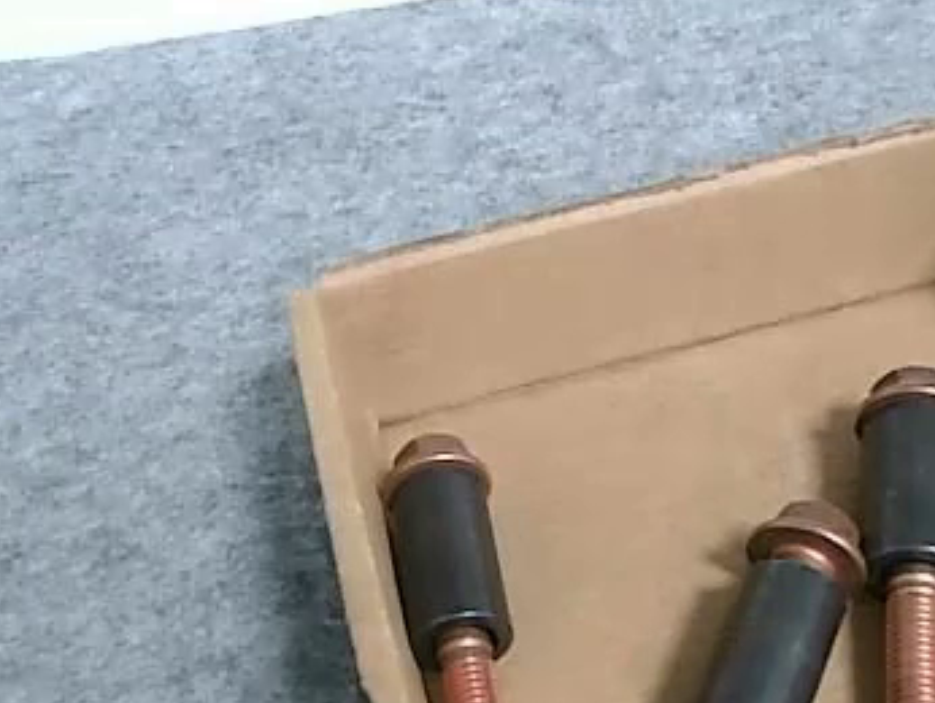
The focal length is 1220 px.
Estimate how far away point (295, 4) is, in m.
0.387
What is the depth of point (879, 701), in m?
0.202
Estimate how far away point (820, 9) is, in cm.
35.1
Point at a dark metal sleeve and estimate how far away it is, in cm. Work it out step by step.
Location: (790, 609)
Opposite edges: (722, 647), (817, 686)
Size in pixels = sqrt((817 - 722)^2 + (686 - 647)^2) = 103 px
Actual size: about 1.6 cm
Distance = focal length * actual size / size in pixels = 1220 * 1.6 / 103 = 19.0 cm
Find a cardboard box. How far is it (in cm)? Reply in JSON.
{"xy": [658, 358], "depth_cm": 26.1}
